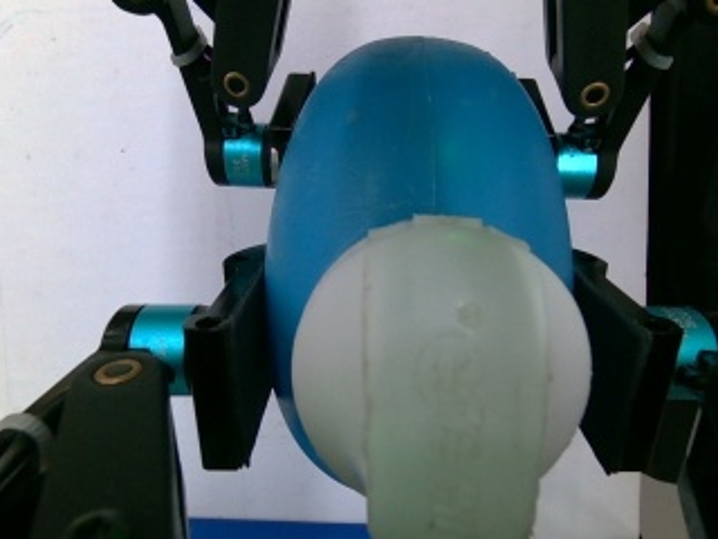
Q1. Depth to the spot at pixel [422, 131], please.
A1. approx. 6.8 centimetres

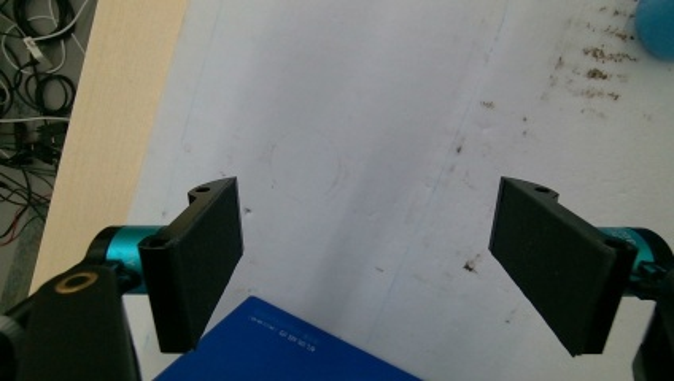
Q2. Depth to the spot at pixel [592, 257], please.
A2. approx. 7.0 centimetres

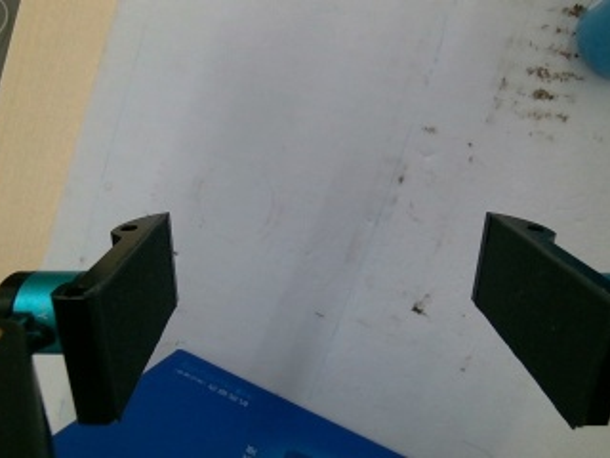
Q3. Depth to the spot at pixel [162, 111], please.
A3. approx. 26.2 centimetres

